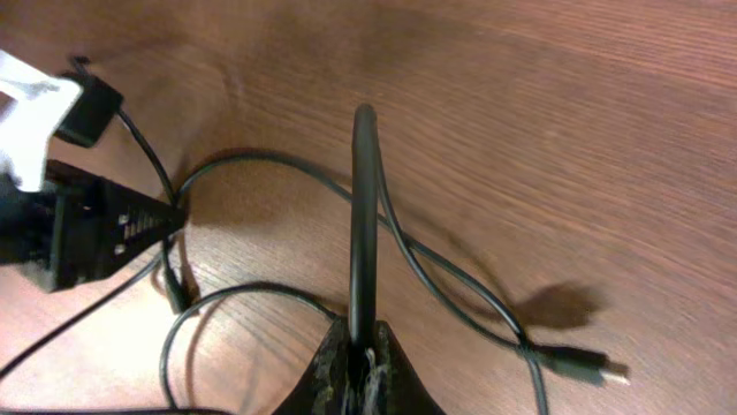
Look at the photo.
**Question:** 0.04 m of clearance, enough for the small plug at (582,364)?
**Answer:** yes

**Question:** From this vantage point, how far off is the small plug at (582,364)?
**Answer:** 21.0 cm

